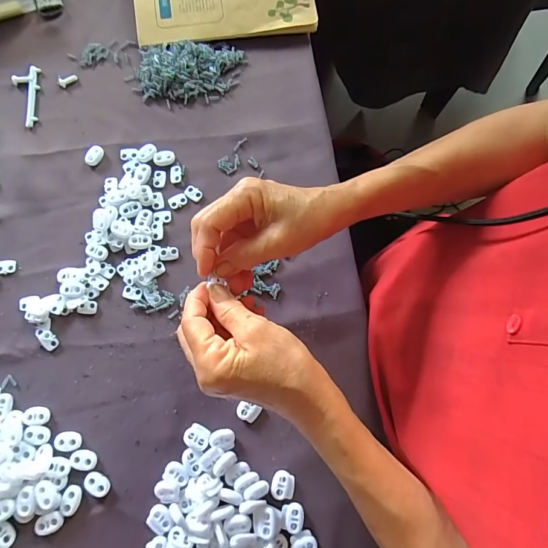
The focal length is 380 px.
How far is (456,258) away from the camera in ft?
1.075

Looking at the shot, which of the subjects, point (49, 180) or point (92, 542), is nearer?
point (92, 542)

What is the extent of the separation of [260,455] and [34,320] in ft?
0.797

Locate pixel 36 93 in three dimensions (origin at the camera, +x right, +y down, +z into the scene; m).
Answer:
(-0.269, -0.206, 0.403)

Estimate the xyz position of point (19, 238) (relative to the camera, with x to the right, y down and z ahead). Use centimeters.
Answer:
(-25.9, -3.7, 37.2)

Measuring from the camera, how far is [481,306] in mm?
285

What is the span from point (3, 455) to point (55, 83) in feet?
1.241

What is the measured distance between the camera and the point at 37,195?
1.248 feet

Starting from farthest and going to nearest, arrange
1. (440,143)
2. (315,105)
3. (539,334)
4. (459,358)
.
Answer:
(315,105)
(440,143)
(459,358)
(539,334)

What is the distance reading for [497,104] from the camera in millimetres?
1072

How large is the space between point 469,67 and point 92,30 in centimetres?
64.3

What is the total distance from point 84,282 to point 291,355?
22.9cm

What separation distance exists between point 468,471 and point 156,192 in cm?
34.9

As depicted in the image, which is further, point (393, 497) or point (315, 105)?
point (315, 105)

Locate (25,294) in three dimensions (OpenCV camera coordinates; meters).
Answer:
(-0.243, 0.019, 0.362)

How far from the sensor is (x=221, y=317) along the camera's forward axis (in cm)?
27.4

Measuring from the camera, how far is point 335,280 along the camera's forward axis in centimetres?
37.6

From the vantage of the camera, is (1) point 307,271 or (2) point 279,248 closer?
(2) point 279,248

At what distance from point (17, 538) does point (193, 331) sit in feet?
0.826

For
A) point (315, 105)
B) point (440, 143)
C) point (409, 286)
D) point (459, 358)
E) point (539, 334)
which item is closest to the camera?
point (539, 334)

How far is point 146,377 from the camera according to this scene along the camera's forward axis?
0.354m

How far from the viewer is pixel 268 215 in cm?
26.8

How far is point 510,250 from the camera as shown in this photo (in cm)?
28.0
